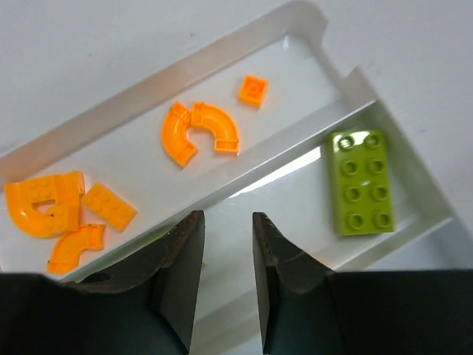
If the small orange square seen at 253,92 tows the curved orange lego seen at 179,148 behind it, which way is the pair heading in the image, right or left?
Right.
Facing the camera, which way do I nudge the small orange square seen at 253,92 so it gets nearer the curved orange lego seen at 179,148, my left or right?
Right.
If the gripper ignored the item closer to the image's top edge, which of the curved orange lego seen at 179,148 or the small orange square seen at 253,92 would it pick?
The curved orange lego.
